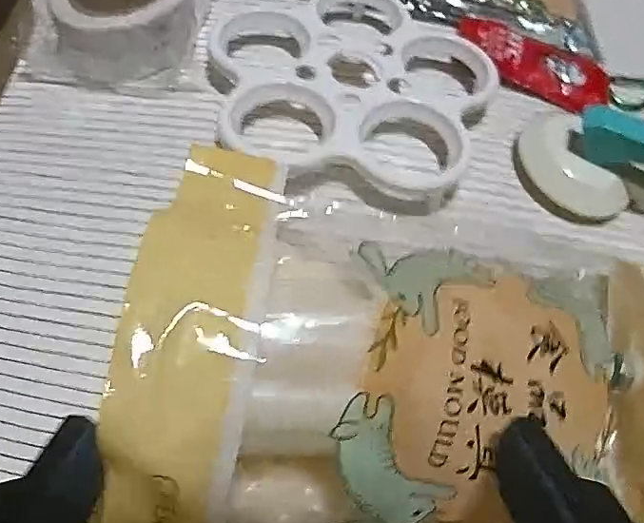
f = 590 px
Comparing how far the surface at (583,185) and the surface at (350,358) are from the camera, the farther is the surface at (583,185).
Comparing how far the surface at (200,337) and the surface at (63,269) are from the camera, the nearer is the surface at (200,337).
Seen from the camera, the surface at (214,380) lies at a depth of 0.13 m.
Of the surface at (504,330) and the surface at (372,53), the one in front from the camera's view is the surface at (504,330).
